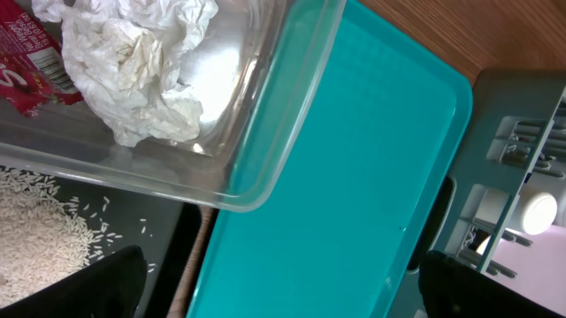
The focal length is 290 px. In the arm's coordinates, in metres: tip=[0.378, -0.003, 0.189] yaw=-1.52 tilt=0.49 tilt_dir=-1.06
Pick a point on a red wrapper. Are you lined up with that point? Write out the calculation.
Red wrapper: at (36, 83)
Spot straight below the gripper: (192, 148)
Offset right in the image ≈ -0.095 m
Offset up in the image ≈ 0.057 m
Image right, in the arm's axes = (cos(yaw), sin(yaw)) = (cos(-1.52), sin(-1.52)) = (0.051, -0.999)
Image up, in the arm's axes = (-sin(yaw), cos(yaw)) = (0.999, 0.051)
Move = offset right * image right + offset up * image up = -0.095 * (0.051, -0.999) + 0.057 * (0.999, 0.051) = (0.052, 0.098) m
Target = tip + move = (0.378, -0.003) + (0.052, 0.098) = (0.430, 0.095) m
Distance to move = sqrt(0.052^2 + 0.098^2) = 0.111 m
Lined up (within 0.02 m)? 0.111 >= 0.02, so no
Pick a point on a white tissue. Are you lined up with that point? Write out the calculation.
White tissue: at (128, 36)
Spot straight below the gripper: (192, 148)
Offset right in the image ≈ -0.042 m
Offset up in the image ≈ 0.086 m
Image right, in the arm's axes = (cos(yaw), sin(yaw)) = (cos(-1.52), sin(-1.52)) = (0.051, -0.999)
Image up, in the arm's axes = (-sin(yaw), cos(yaw)) = (0.999, 0.051)
Move = offset right * image right + offset up * image up = -0.042 * (0.051, -0.999) + 0.086 * (0.999, 0.051) = (0.084, 0.046) m
Target = tip + move = (0.378, -0.003) + (0.084, 0.046) = (0.462, 0.043) m
Distance to move = sqrt(0.084^2 + 0.046^2) = 0.096 m
Lined up (within 0.02 m)? 0.096 >= 0.02, so no
